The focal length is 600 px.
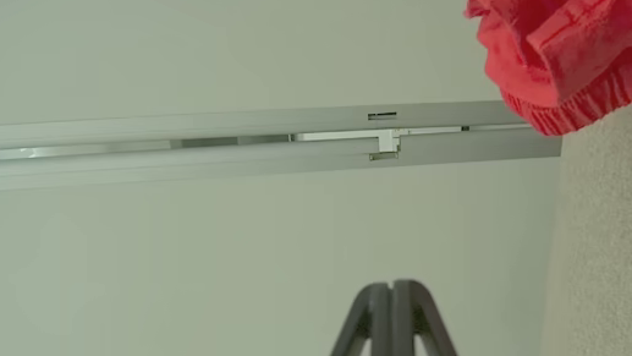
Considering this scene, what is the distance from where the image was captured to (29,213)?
0.59 m

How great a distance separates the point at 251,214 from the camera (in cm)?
58.8

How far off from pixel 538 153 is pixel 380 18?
0.19 meters

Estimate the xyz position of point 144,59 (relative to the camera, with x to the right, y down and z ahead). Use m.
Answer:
(-0.148, -0.102, 0.555)

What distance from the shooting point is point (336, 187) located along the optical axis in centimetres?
57.8

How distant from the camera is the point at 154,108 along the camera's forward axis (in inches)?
22.31

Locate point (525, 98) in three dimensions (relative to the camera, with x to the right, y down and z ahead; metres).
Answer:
(0.063, -0.024, 0.179)

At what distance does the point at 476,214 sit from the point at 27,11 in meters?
0.44

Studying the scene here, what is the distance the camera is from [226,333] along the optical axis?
0.62 meters

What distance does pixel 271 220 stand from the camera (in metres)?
0.59

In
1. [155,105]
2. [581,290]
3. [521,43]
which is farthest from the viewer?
[155,105]

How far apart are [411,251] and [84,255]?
0.32m

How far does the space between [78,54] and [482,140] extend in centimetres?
36.8

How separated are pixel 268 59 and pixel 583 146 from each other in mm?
309

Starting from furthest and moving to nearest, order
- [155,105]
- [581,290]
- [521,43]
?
[155,105]
[581,290]
[521,43]

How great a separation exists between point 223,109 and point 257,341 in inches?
9.48

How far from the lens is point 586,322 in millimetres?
307

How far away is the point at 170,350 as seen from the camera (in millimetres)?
628

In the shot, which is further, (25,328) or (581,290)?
(25,328)

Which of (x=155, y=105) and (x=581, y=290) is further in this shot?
(x=155, y=105)

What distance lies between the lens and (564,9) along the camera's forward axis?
15.4 cm

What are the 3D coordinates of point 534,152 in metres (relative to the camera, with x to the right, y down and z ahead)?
(0.207, -0.025, 0.557)

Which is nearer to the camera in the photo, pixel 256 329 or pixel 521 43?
pixel 521 43
